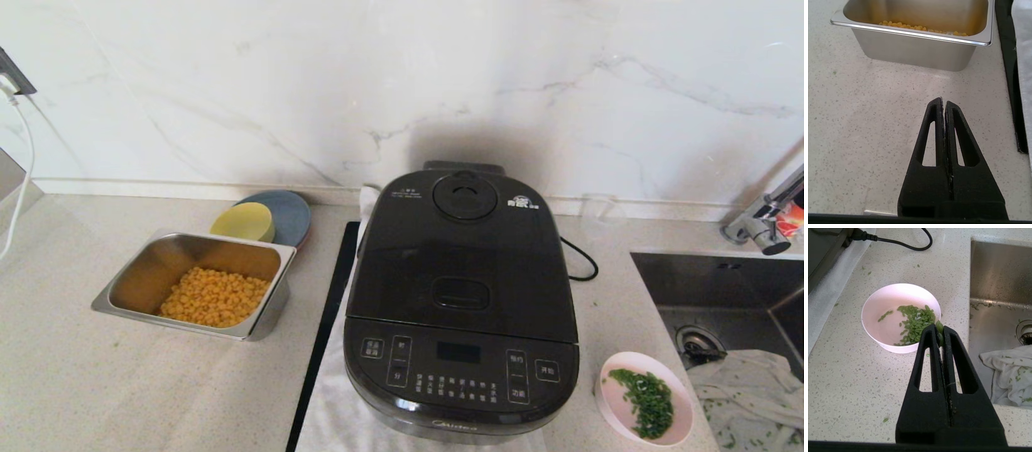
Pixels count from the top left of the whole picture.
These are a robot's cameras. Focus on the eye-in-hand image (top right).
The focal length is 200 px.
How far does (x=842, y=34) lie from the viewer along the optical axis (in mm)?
393

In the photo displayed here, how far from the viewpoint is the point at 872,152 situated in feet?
0.907

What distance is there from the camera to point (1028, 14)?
1.295 ft

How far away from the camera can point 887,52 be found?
0.321 m

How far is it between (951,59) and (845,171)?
216 millimetres

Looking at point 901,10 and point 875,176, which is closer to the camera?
point 875,176

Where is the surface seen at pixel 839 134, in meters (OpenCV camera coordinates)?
(-0.115, 0.032, 0.289)

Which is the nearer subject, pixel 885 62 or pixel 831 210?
pixel 831 210

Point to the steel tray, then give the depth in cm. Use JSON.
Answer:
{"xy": [921, 47], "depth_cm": 29.1}

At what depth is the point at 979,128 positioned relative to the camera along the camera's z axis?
11.33 inches

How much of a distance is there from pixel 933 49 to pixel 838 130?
18.0 cm

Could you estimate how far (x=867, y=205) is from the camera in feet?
0.800

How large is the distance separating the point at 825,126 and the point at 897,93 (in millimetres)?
116

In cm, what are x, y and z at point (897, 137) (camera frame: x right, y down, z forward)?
(-3.2, 3.7, 28.5)

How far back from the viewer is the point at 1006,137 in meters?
0.280

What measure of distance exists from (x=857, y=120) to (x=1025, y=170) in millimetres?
240

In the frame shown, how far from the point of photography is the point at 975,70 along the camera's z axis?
1.100ft
